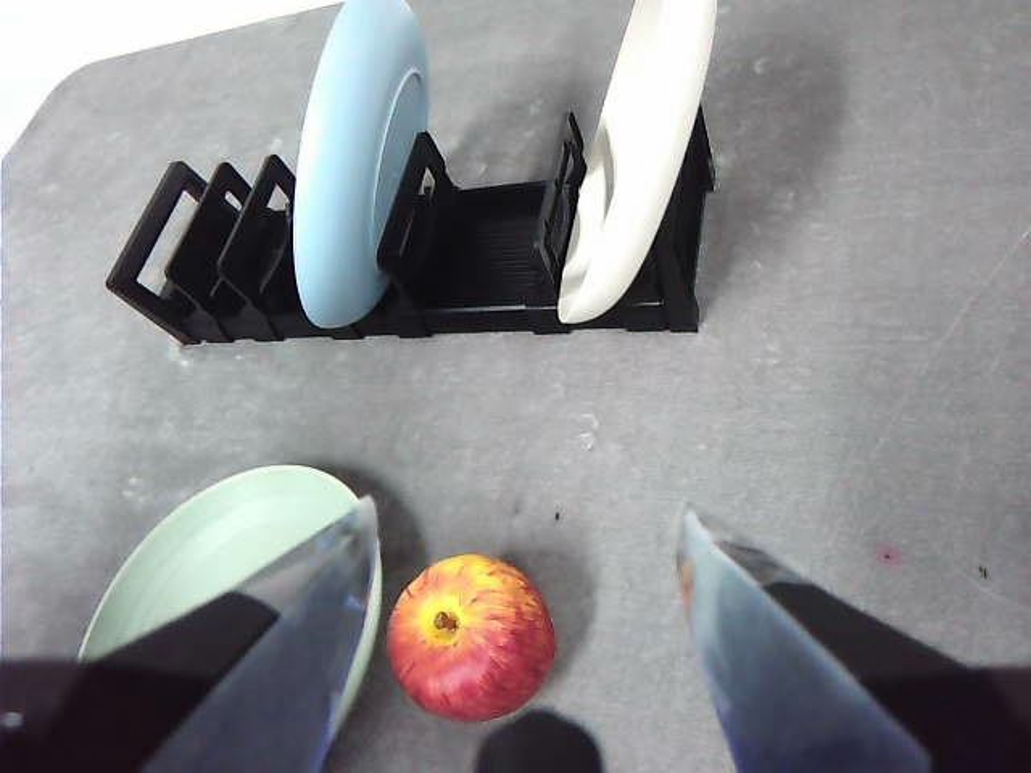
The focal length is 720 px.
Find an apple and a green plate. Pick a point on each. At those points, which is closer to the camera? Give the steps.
Apple: pixel (471, 635), depth ≈ 30.7 cm
Green plate: pixel (203, 556), depth ≈ 45.5 cm
Compare the depths: 30.7 < 45.5
Closer: apple
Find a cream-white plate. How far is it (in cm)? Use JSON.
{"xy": [646, 147], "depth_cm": 28.5}
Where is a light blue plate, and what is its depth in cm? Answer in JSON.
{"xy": [361, 153], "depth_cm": 35.4}
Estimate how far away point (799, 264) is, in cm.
40.9
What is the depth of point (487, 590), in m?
0.313
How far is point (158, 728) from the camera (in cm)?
7.7
